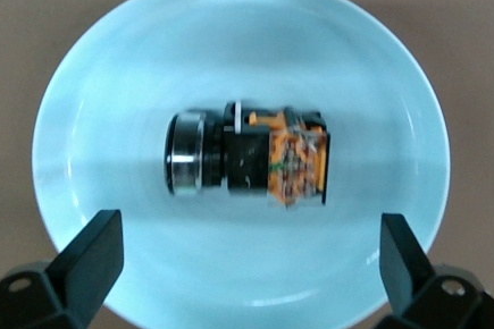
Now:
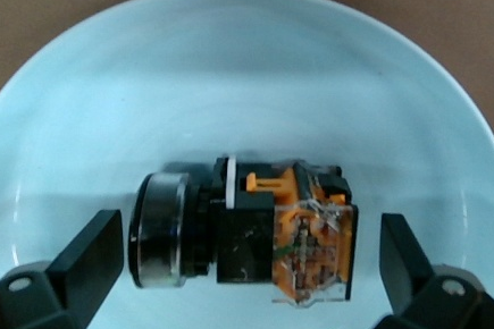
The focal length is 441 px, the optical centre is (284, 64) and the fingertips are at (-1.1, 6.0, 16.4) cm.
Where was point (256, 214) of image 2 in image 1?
[257, 138]
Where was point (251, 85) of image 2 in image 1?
[254, 53]
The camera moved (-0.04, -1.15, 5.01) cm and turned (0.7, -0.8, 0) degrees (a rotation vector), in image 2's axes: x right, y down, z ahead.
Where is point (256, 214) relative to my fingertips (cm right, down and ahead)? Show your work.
Same point in image 1: (257, 138)
Lens distortion: small
Corrected for the turn = (257, 138) rotated by (-0.7, 0.8, 0) degrees = (263, 143)
Parallax in y = 143 - 214 = -71 px
Pixels from centre = 143 - 64 = 79 px
Depth = (focal length * move down - pixels from centre * move ahead) / parallax = (441 * (-1.15) - 79 * 5.01) / (-71) = (-507.15 - 395.79) / (-71) = -902.94 / (-71) = 12.7 cm
Right of the camera = (x - centre x) * depth / focal length = (256 - 284) * 12.7 / 441 = -0.8 cm
Down from the camera = (y - centre y) * depth / focal length = (214 - 64) * 12.7 / 441 = 4.3 cm
From the fingertips = (right, down, depth) - fingertips = (-0.8, 4.3, 12.7) - (-1.1, 6.0, 16.4) = (0.3, -1.7, -3.7) cm
Would closing now pinch that exact spot? no
